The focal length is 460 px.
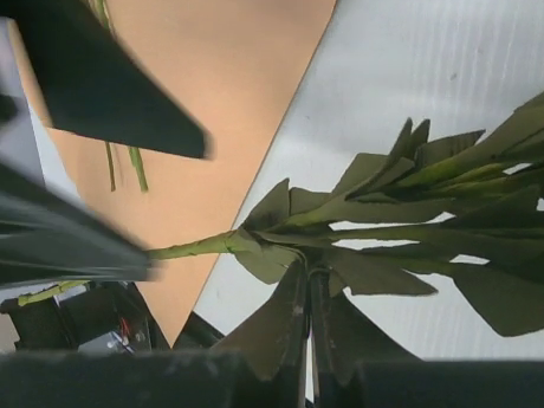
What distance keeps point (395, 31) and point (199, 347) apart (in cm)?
37.9

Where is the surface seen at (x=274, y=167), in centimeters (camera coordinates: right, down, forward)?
(0.3, -2.5, 31.8)

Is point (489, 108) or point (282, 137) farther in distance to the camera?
point (282, 137)

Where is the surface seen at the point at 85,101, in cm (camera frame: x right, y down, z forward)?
(-7.8, -4.3, 20.4)

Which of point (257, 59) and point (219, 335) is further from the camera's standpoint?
point (219, 335)

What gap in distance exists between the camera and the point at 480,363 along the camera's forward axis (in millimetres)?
32

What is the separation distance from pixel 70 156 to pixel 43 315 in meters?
0.207

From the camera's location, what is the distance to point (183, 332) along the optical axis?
1.669ft

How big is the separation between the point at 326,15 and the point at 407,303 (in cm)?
16.6

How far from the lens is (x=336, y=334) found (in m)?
0.086

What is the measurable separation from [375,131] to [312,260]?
131 mm

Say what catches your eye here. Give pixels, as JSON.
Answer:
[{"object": "leaves", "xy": [490, 224]}]

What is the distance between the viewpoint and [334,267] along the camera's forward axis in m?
0.131

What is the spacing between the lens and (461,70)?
20.1 centimetres

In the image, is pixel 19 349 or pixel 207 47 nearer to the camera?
pixel 207 47

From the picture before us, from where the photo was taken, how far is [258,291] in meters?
0.374

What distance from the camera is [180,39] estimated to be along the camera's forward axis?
1.197 ft

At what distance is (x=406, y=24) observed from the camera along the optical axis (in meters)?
0.216
